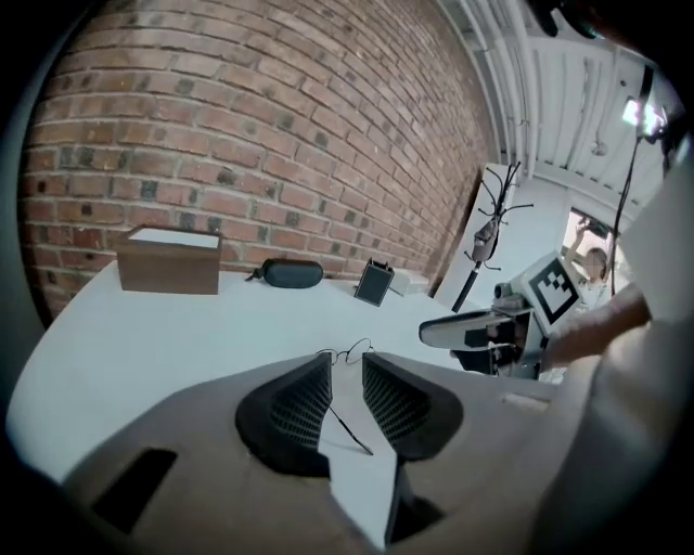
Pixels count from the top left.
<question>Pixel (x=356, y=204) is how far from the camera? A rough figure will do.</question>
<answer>0.54 m</answer>
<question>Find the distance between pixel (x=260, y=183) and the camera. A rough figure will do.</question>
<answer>0.34 m</answer>
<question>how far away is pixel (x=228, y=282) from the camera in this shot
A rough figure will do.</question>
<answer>0.33 m</answer>
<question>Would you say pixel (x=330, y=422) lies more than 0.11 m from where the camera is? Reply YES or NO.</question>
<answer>YES</answer>
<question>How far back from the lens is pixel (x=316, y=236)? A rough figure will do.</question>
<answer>0.50 m</answer>
